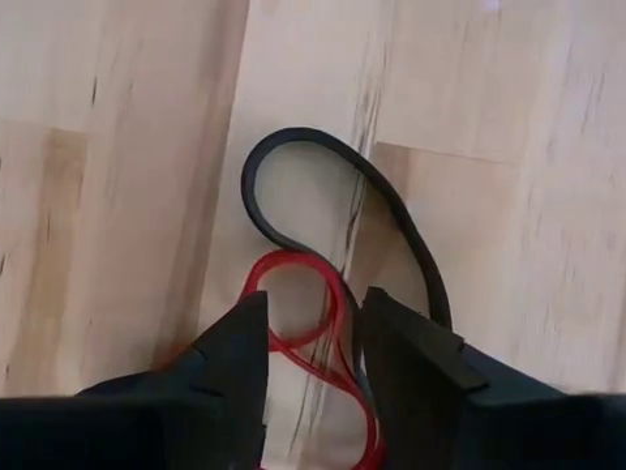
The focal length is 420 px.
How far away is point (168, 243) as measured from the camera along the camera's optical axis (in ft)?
0.43

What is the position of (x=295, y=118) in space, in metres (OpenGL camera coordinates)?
(-0.006, 0.035, -0.129)

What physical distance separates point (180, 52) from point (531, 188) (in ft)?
0.37

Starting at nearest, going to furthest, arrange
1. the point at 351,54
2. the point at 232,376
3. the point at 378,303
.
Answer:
1. the point at 232,376
2. the point at 378,303
3. the point at 351,54

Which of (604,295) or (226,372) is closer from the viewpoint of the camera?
(226,372)

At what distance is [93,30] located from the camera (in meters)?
0.13

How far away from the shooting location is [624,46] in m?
0.13

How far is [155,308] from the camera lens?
0.13 metres

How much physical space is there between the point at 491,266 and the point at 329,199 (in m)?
0.05

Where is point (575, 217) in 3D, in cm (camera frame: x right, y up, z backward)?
(7.8, 0.5, -13.2)

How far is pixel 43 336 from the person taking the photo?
0.432 ft

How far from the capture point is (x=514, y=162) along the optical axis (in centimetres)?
13.1

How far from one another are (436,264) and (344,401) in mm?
51

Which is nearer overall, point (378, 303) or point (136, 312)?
point (378, 303)

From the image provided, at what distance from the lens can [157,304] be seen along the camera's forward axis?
0.432 ft

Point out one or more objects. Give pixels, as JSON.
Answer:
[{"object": "long black band", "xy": [380, 186]}]

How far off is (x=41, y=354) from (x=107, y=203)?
0.181ft

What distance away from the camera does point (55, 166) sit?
0.13m
